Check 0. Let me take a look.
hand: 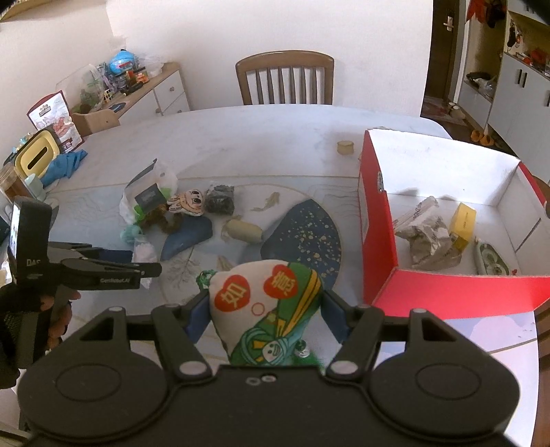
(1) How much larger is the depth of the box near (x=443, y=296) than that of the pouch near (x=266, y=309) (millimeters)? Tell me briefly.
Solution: About 70mm.
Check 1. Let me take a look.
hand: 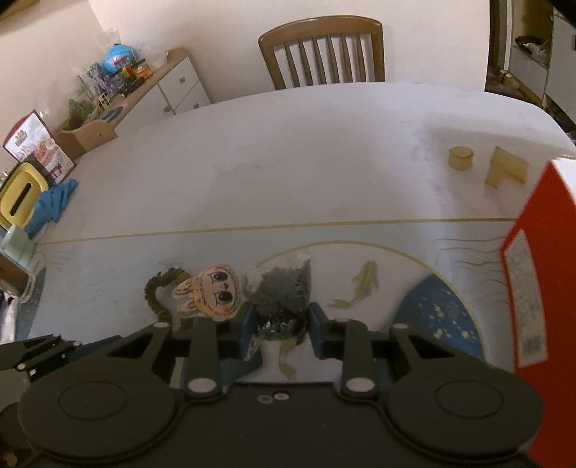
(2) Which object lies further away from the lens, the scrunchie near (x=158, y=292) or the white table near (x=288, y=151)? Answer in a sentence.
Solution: The white table lies farther out.
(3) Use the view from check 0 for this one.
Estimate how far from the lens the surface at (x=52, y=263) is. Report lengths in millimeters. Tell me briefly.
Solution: Approximately 172mm.
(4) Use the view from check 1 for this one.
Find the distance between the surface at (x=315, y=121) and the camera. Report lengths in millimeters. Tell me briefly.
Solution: Roughly 344mm from the viewpoint.
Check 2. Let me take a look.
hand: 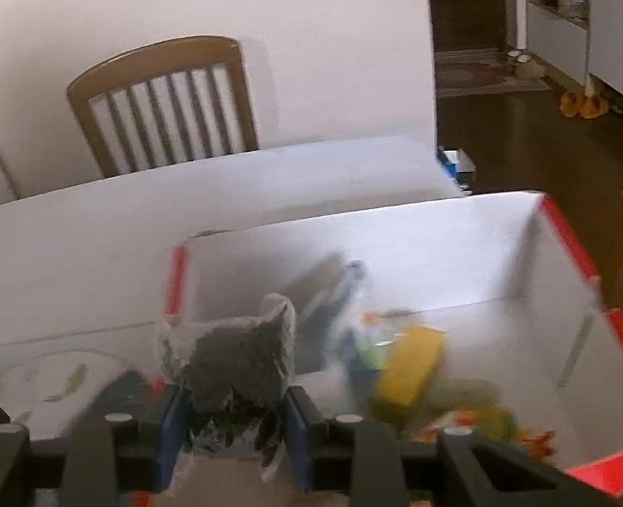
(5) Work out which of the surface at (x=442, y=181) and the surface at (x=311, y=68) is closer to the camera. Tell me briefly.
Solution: The surface at (x=442, y=181).
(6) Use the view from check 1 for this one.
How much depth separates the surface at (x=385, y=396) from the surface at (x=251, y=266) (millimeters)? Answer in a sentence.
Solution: The surface at (x=251, y=266) is farther by 191mm.
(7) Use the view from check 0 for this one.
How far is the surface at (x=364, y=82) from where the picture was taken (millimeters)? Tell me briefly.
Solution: Somewhere near 1066mm.
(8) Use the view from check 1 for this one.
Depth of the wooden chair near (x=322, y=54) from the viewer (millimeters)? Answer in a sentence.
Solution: That's 836mm.
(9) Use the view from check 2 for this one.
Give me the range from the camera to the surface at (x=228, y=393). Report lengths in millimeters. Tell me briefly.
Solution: Estimated at 132mm.
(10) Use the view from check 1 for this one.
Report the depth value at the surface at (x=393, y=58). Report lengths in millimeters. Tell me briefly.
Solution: Depth: 824mm.
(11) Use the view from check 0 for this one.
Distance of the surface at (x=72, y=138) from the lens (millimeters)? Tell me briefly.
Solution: 642mm.
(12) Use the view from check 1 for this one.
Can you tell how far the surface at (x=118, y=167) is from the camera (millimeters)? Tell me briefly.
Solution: 449mm, roughly.
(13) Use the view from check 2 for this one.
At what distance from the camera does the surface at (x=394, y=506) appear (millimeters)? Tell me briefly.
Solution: Roughly 66mm.
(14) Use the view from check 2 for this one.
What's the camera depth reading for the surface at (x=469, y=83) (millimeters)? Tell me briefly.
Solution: About 2554mm.
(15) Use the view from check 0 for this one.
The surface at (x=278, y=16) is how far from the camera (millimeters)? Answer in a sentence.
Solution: I'd estimate 854mm.
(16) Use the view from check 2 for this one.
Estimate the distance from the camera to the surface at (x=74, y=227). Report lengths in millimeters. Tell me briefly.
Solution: Around 596mm.
